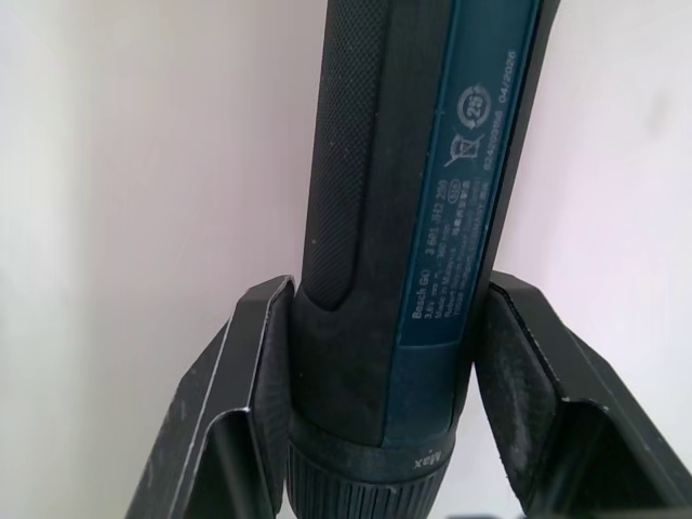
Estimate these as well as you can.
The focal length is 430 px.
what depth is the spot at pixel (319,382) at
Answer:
Approx. 7.8 cm.
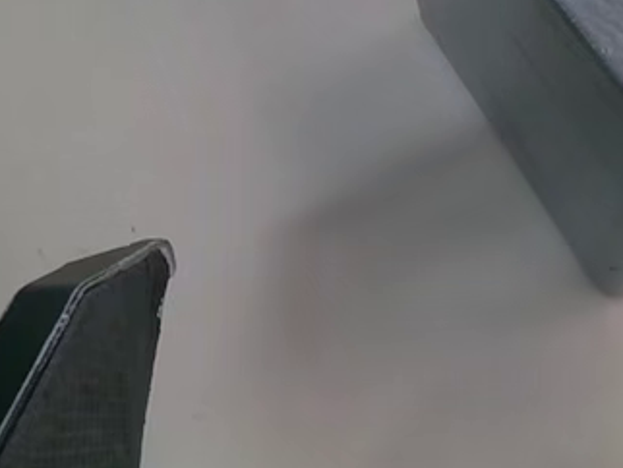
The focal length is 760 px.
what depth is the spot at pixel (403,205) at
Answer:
Approx. 13.7 cm.
